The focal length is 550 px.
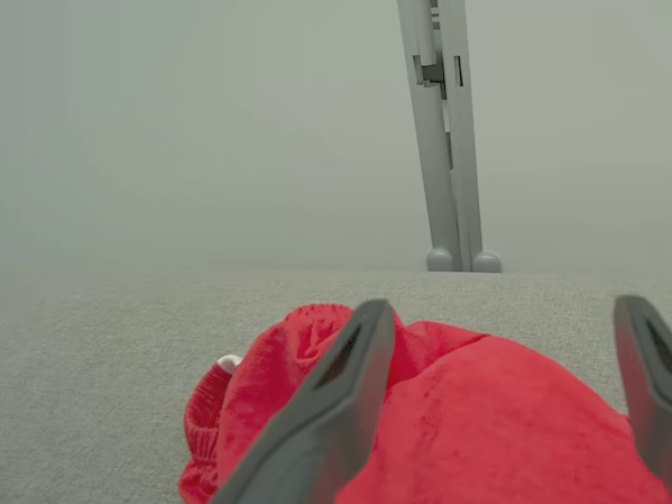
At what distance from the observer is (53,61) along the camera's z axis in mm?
897

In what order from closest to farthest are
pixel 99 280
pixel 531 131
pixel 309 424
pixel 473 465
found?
pixel 309 424
pixel 473 465
pixel 99 280
pixel 531 131

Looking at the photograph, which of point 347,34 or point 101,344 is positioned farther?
point 347,34

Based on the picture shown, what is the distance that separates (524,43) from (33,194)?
32.14 inches

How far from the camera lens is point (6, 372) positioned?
44.4cm

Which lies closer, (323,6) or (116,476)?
(116,476)

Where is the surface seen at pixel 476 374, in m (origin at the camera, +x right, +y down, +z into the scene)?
(0.055, 0.049, 0.215)

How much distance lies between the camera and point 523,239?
717mm

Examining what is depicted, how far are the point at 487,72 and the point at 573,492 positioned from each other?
565 mm

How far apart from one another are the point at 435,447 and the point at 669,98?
22.02 inches

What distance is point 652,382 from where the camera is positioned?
0.077 m

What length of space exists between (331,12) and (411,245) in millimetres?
317

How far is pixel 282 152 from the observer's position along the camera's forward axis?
0.817 meters

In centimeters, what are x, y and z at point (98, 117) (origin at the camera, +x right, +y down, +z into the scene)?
(-33.0, -19.2, 91.2)

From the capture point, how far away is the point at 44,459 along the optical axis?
344mm

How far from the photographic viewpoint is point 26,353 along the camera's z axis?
46.2 cm

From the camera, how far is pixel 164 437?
336 mm

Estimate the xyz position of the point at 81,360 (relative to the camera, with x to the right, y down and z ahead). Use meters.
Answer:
(-0.169, 0.076, 0.433)

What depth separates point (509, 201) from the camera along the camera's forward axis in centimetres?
70.2

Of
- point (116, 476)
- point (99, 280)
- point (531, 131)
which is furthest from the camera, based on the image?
point (531, 131)

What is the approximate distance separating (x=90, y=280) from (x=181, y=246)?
371mm

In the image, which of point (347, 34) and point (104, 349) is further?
point (347, 34)

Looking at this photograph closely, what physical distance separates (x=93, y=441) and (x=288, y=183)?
1.749ft
